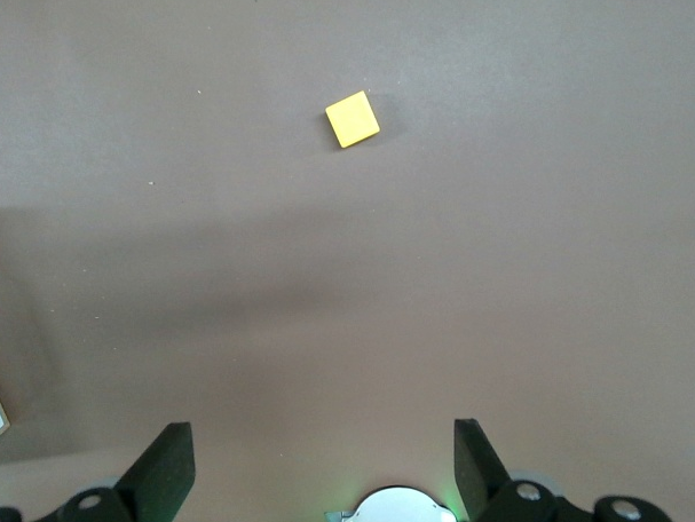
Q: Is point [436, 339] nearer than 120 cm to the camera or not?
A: Yes.
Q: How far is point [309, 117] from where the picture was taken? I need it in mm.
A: Around 565 mm.
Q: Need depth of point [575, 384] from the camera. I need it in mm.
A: About 648 mm.
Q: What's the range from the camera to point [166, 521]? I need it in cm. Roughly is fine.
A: 13 cm from the camera.
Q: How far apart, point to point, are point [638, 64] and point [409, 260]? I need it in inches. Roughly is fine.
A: 15 in
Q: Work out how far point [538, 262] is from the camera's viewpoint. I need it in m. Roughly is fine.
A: About 0.60 m from the camera.
